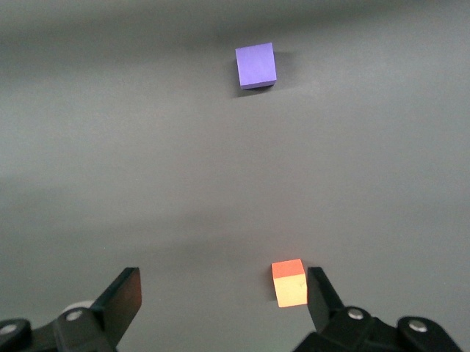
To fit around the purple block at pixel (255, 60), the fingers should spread 5.9 centimeters.
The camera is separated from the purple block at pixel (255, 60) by 46.8 centimeters.
